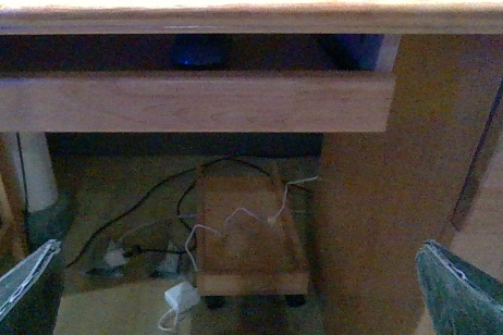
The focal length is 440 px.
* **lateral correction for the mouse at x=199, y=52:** left by 1.1 cm
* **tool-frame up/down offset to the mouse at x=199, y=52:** down by 3.2 cm
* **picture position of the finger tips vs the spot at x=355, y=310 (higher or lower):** higher
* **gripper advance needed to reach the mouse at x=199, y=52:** 27.7 cm
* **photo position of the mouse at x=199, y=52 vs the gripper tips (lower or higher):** higher
